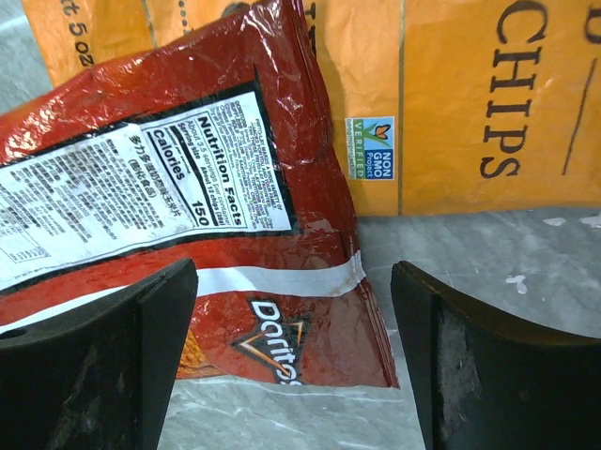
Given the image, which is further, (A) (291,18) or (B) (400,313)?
(B) (400,313)

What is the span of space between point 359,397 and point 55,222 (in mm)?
187

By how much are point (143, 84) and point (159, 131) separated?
0.017m

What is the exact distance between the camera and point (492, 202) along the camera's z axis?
0.136 meters

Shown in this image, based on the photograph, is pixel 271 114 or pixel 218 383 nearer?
pixel 271 114

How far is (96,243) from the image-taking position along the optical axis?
0.164 meters

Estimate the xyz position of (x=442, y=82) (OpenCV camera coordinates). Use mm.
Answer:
(45, -47, 122)

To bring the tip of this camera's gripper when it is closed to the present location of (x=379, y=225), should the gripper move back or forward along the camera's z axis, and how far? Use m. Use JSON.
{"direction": "forward", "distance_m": 0.025}

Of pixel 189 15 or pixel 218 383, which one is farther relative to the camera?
pixel 218 383

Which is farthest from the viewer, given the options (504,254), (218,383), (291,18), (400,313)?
(218,383)

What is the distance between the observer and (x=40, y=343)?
0.210ft

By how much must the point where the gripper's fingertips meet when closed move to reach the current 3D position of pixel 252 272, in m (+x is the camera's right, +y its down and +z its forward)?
(-0.021, 0.005, 0.012)

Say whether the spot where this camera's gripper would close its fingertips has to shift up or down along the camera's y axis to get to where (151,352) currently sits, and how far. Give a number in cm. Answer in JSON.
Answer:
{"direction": "down", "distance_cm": 2.1}

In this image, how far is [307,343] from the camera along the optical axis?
174 millimetres

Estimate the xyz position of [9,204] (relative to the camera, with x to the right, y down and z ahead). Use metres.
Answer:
(-0.123, -0.007, 0.151)

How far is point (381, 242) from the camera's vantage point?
178 millimetres

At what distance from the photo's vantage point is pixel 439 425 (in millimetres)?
99

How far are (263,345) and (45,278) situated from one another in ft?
0.360

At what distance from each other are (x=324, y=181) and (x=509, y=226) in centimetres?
9.1

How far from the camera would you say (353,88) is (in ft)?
0.427

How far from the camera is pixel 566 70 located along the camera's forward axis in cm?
11.2

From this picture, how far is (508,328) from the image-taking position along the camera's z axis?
0.256 ft

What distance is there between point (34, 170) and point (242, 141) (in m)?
0.085

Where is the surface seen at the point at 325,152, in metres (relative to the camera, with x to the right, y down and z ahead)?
(0.006, -0.025, 0.132)

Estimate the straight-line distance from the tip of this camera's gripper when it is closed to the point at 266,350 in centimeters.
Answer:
6.1

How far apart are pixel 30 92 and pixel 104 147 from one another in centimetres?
7.6

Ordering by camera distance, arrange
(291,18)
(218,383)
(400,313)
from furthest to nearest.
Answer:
1. (218,383)
2. (400,313)
3. (291,18)
